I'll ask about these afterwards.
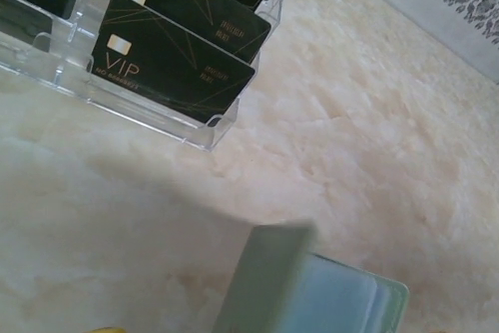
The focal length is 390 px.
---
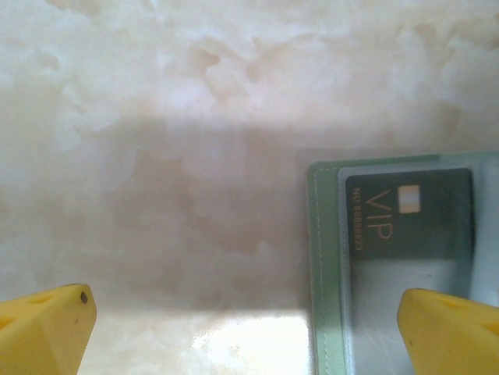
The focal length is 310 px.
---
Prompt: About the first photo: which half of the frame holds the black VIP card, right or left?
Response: Left

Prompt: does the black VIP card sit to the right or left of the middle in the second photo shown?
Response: Right

